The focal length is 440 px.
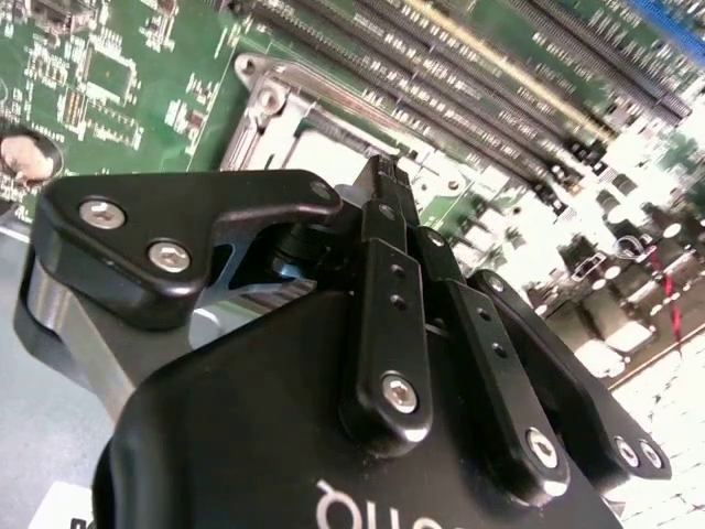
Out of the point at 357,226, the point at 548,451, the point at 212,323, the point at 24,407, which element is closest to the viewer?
the point at 548,451

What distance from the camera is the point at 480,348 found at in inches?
3.47

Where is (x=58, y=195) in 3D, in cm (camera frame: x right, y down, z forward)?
(-4.9, -1.1, 7.3)

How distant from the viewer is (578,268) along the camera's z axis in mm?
200

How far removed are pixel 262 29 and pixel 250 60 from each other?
12 mm

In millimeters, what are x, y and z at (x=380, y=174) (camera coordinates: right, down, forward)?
(10, -30, 150)

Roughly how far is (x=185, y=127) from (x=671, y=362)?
232mm

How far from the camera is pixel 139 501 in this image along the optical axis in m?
0.050

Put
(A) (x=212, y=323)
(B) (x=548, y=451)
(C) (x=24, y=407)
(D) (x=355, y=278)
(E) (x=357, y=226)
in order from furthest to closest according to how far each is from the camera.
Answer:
(A) (x=212, y=323), (C) (x=24, y=407), (E) (x=357, y=226), (D) (x=355, y=278), (B) (x=548, y=451)

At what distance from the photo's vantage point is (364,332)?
0.077 meters

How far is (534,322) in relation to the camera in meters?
0.118

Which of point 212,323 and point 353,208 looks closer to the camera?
point 353,208

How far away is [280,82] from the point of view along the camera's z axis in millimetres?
161

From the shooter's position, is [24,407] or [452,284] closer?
[452,284]

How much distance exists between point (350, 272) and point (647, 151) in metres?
0.150

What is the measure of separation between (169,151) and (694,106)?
211 mm

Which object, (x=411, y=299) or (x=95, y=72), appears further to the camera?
(x=95, y=72)

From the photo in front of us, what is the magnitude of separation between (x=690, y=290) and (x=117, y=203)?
231mm

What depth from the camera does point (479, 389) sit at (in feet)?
0.268

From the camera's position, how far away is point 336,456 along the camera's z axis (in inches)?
2.45

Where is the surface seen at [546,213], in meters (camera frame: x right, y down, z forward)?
(0.089, -0.022, 0.196)

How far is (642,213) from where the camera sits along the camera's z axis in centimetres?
19.5

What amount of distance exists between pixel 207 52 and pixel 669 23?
0.163 m
